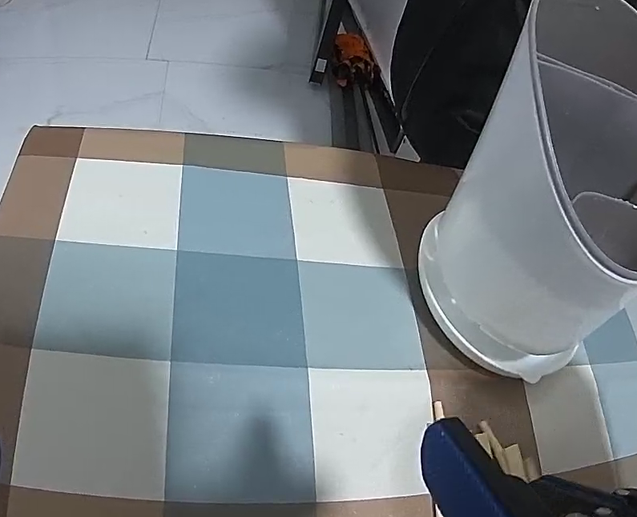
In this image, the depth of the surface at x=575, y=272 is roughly 18.1 cm.
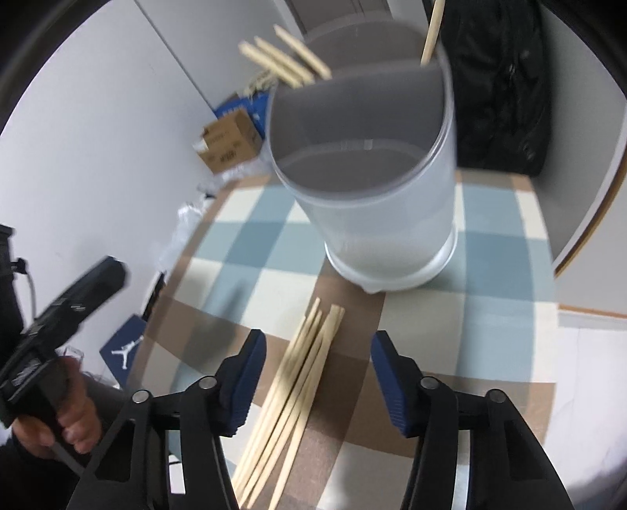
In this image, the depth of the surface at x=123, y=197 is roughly 69.3 cm.
